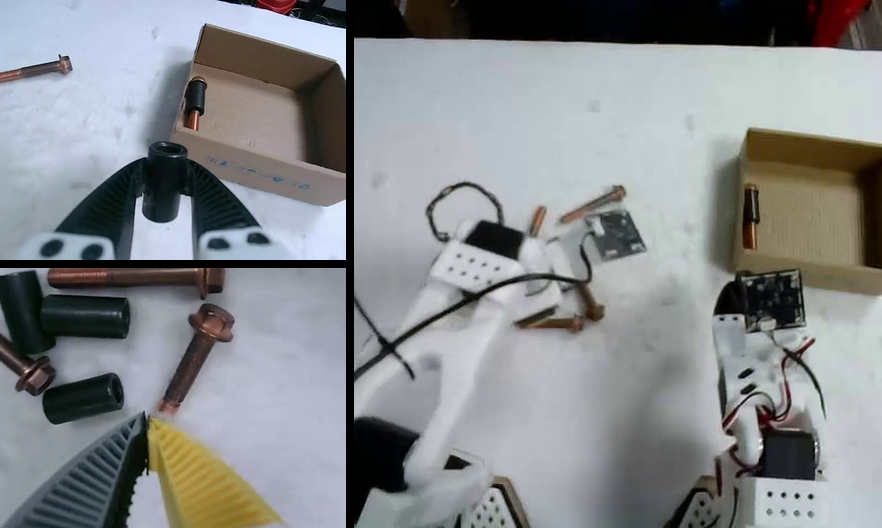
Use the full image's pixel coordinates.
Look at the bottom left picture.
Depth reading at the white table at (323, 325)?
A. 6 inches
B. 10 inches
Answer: A. 6 inches
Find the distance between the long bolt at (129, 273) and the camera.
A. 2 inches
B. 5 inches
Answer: B. 5 inches
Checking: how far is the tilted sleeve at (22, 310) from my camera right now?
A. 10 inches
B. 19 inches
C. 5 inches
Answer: C. 5 inches
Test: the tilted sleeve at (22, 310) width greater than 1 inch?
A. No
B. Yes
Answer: A. No
